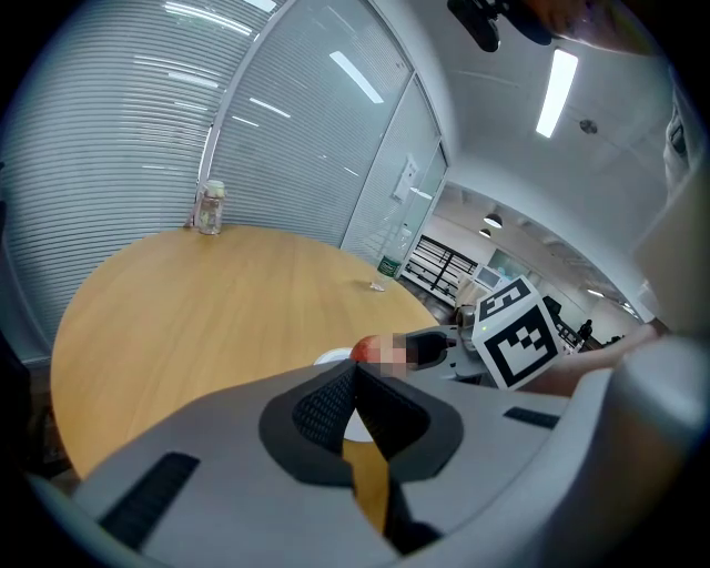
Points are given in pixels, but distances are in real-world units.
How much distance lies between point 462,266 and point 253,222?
11.740ft

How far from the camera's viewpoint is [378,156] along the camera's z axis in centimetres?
118.9

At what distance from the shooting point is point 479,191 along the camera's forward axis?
7.522 feet

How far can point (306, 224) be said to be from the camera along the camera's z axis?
107.0cm

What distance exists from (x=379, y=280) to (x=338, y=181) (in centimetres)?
87.2

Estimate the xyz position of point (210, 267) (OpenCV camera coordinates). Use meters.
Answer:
(-0.351, -0.035, 0.331)

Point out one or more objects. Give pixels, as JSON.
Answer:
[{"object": "small glass jar", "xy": [209, 208]}, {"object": "apple", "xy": [365, 352]}]

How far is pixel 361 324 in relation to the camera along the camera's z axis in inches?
14.83

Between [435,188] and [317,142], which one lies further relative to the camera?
[435,188]

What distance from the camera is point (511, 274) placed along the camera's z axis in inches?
152.64

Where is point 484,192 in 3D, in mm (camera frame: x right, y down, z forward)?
(2208, -1544, 2253)

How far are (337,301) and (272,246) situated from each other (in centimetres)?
34.7

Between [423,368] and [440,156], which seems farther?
[440,156]

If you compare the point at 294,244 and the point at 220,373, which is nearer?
the point at 220,373

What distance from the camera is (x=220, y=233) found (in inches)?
20.00

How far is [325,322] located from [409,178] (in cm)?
201.5

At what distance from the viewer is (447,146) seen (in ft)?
6.321

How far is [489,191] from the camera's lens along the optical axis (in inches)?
86.41
